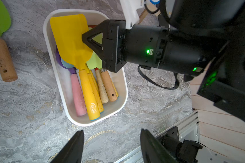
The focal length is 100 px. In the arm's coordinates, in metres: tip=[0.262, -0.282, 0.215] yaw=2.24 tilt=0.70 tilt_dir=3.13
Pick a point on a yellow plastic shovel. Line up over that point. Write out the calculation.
Yellow plastic shovel: at (72, 40)
Going straight down, the gripper lands at: (81, 104)
Offset right in the image ≈ -0.028 m
Offset up in the image ≈ 0.124 m
Image right, in the arm's axes = (cos(yaw), sin(yaw)) = (cos(2.24), sin(2.24)) = (-0.620, 0.784)
Image up, in the arm's axes = (-sin(yaw), cos(yaw)) = (-0.784, -0.620)
Move = offset right × image right + offset up × image up = -0.028 × (-0.620, 0.784) + 0.124 × (-0.784, -0.620) = (-0.080, -0.099) m
Goal = tip + move = (0.262, -0.282) + (-0.080, -0.099) = (0.182, -0.381) m
Length of the move = √((-0.080)² + (-0.099)²) = 0.127 m
Lined up before the move (within 0.02 m)? 0.127 ≥ 0.02, so no
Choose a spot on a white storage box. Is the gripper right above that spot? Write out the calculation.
White storage box: at (48, 40)
Going straight down, the gripper lands at: (81, 104)
Offset right in the image ≈ -0.069 m
Offset up in the image ≈ 0.126 m
Image right, in the arm's axes = (cos(yaw), sin(yaw)) = (cos(2.24), sin(2.24)) = (-0.620, 0.784)
Image up, in the arm's axes = (-sin(yaw), cos(yaw)) = (-0.784, -0.620)
Move = offset right × image right + offset up × image up = -0.069 × (-0.620, 0.784) + 0.126 × (-0.784, -0.620) = (-0.056, -0.132) m
Goal = tip + move = (0.262, -0.282) + (-0.056, -0.132) = (0.206, -0.414) m
Length of the move = √((-0.056)² + (-0.132)²) = 0.143 m
Lined up (within 0.02 m)? 0.143 ≥ 0.02, so no
